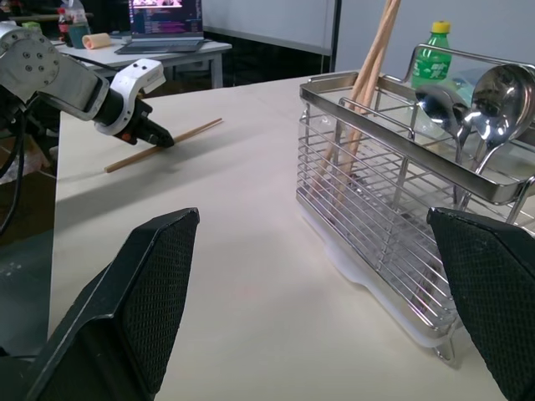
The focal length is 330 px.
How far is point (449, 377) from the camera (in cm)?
22.1
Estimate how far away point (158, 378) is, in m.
0.070
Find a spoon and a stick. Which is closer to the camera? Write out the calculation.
Spoon: pixel (446, 109), depth ≈ 22.5 cm
Stick: pixel (145, 154), depth ≈ 50.7 cm
Compare the depths: 22.5 < 50.7
Answer: spoon
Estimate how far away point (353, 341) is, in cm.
24.6
